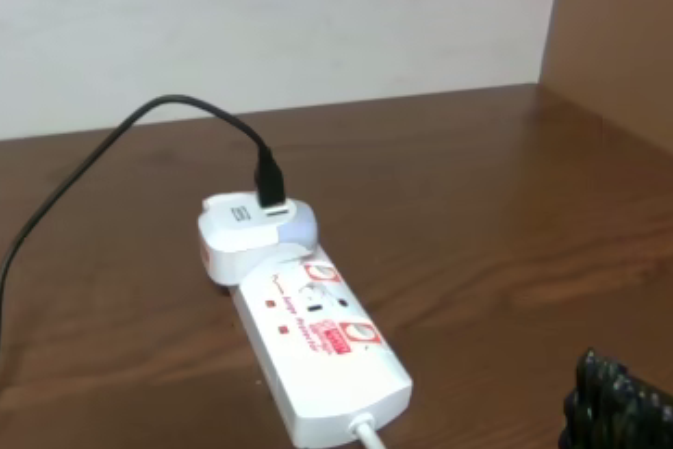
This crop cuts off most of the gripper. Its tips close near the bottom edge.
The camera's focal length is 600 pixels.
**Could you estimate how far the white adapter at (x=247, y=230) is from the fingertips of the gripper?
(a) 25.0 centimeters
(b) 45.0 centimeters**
a

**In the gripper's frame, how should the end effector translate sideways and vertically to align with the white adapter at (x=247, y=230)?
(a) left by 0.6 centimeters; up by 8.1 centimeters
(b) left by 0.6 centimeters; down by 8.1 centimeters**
b

